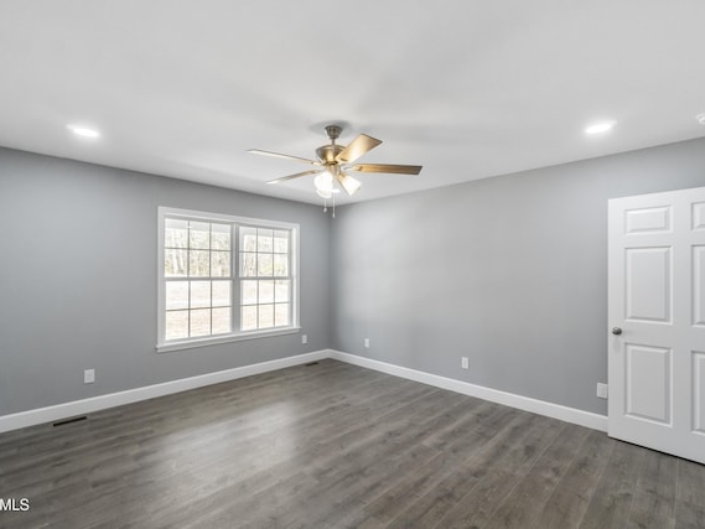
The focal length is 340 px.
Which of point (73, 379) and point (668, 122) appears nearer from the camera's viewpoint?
point (668, 122)

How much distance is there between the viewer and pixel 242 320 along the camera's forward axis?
486 cm

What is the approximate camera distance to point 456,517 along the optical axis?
2054 millimetres

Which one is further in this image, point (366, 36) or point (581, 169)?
point (581, 169)

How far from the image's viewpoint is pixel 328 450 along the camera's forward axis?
283 centimetres

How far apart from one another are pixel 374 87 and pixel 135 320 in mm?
3607

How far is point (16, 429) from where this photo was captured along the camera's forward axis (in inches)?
127

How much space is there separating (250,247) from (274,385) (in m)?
1.95

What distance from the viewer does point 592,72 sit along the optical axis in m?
1.90

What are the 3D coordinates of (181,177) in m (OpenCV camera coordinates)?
(-2.05, -1.04, 4.20)

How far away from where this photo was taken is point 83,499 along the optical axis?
2239mm

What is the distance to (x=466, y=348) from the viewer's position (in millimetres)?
4162

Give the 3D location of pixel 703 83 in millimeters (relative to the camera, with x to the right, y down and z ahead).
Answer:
(2067, -1066, 1978)

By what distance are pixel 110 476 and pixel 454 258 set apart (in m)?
3.83

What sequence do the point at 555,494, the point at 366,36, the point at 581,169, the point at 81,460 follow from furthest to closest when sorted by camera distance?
the point at 581,169, the point at 81,460, the point at 555,494, the point at 366,36

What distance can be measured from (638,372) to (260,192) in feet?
15.3

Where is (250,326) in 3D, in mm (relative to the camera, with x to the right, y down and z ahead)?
(-1447, 887, 4975)

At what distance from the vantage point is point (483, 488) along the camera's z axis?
2320 millimetres

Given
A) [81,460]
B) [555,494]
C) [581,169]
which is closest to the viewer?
[555,494]

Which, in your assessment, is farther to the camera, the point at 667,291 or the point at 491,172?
the point at 491,172

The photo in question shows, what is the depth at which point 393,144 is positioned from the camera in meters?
3.01

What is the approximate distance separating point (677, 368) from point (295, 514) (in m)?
3.09

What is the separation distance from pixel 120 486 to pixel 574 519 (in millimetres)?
2904
